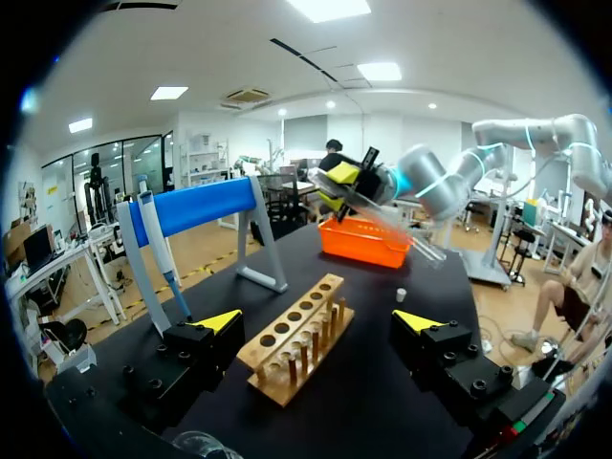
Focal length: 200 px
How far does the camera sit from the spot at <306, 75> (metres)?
About 2.57 metres.
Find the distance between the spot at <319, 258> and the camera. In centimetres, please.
About 64 centimetres.
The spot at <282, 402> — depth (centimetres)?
About 21 centimetres.
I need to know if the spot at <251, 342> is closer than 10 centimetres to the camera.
No.
